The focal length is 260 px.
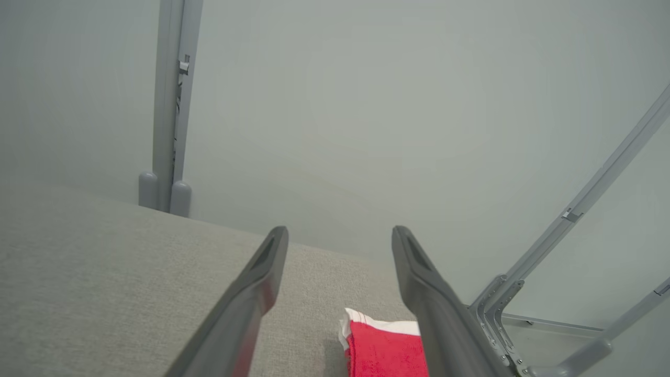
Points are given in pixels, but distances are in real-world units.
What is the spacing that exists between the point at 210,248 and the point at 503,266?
2.702ft

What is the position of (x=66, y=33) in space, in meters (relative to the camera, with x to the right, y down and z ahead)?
(-0.471, -0.310, 0.415)

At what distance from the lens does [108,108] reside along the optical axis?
0.484 metres

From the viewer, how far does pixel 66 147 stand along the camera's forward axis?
51.3 centimetres

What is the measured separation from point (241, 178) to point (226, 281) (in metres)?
0.379

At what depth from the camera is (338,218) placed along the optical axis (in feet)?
2.140

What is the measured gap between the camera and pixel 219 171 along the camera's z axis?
0.569 meters

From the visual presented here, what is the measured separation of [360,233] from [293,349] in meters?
0.482

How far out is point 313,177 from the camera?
59.1 centimetres

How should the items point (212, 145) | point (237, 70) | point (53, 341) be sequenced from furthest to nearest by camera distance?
point (212, 145) > point (237, 70) > point (53, 341)

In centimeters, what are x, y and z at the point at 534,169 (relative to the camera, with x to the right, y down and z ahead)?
(48.0, -10.0, 61.6)

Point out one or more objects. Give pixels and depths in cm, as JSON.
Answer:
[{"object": "garment", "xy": [384, 348], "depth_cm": 18.8}]

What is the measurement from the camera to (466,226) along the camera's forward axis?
688mm

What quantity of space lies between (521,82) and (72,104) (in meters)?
0.891

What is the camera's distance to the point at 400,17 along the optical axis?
44.7 cm

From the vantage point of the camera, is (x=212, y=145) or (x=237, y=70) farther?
(x=212, y=145)

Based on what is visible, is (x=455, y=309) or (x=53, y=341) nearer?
(x=455, y=309)

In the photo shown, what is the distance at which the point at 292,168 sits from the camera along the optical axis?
57.7 cm
